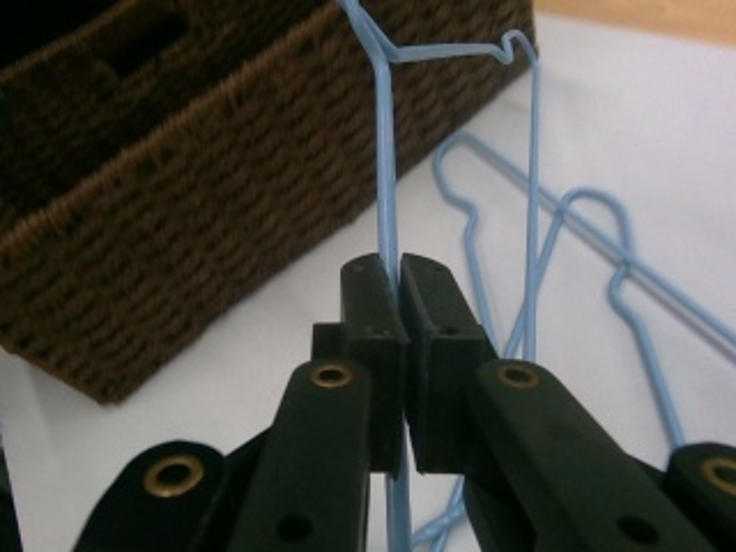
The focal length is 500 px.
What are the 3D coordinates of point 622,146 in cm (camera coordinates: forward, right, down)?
(29.5, 14.7, -7.5)

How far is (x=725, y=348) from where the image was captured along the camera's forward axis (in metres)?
0.214

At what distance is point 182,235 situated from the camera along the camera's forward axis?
262mm

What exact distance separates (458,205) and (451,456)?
241mm

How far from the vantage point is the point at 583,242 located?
265 millimetres

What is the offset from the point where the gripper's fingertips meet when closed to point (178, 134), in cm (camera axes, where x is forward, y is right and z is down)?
(12.1, -9.4, -7.6)

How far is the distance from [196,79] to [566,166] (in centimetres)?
34.6

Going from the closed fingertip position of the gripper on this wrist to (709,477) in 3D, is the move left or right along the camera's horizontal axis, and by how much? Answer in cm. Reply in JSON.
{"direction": "right", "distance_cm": 3.5}

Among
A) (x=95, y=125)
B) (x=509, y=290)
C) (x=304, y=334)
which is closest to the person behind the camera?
(x=509, y=290)

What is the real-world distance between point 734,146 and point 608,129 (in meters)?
0.063

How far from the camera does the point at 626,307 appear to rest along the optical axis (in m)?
0.236

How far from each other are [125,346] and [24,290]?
64mm

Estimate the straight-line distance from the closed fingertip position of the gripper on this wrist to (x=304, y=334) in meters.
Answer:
0.179

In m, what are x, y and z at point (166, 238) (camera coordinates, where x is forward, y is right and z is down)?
(0.257, -0.106, -0.020)

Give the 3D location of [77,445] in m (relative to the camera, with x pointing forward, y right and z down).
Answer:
(0.288, -0.174, 0.101)

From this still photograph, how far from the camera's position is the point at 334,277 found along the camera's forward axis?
0.304 metres

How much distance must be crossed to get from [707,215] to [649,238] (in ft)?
0.095

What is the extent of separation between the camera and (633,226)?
0.859 feet

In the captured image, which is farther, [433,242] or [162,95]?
[162,95]

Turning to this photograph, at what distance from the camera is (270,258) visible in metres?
0.304

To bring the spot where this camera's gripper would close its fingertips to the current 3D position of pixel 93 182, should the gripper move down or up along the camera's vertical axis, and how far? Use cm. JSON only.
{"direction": "up", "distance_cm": 5.1}

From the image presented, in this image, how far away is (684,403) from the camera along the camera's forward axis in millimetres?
207

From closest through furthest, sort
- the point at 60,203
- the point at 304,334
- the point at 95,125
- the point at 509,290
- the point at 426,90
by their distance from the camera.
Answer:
the point at 60,203, the point at 509,290, the point at 304,334, the point at 426,90, the point at 95,125

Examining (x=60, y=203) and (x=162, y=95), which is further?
(x=162, y=95)

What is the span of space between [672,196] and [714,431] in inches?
4.88

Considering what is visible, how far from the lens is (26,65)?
38.4 cm

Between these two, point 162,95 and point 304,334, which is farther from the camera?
point 162,95
